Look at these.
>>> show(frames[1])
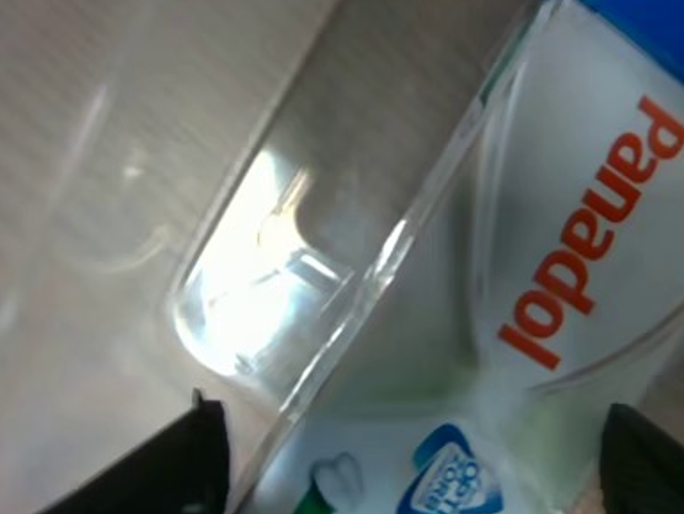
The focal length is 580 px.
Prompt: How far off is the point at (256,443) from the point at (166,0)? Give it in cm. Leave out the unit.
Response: 11

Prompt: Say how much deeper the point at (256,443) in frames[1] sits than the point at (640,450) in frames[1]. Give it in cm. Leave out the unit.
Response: 9

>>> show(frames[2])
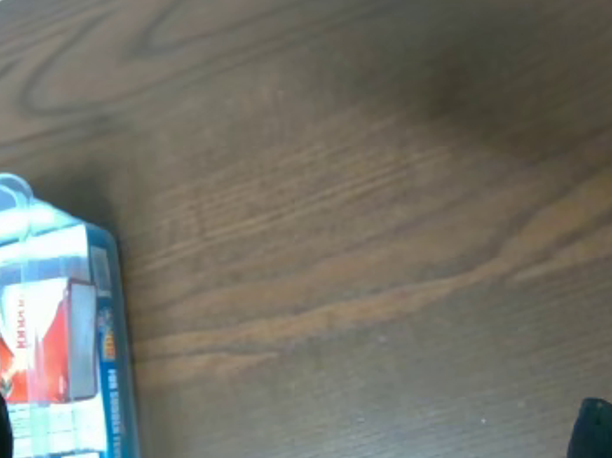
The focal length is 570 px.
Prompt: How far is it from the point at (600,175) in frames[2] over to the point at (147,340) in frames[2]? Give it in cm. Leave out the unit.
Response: 29

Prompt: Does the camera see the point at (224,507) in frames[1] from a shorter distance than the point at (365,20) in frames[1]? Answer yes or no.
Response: Yes.

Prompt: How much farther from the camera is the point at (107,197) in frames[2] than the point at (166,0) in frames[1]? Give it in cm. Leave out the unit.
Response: 27

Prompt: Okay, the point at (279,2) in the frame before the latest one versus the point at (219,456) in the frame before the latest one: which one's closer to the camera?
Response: point at (219,456) in the frame before the latest one

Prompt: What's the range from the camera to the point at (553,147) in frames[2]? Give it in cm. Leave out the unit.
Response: 32

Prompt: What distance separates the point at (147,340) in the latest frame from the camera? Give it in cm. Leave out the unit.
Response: 37

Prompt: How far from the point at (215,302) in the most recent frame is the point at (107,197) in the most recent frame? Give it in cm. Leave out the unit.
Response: 12

